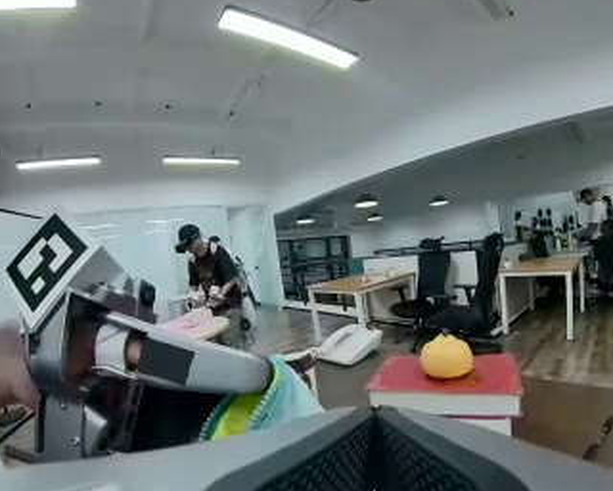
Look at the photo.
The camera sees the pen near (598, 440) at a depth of 0.9 feet.
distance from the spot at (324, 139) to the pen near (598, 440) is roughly 15.4 feet
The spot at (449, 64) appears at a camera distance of 8.7 feet.
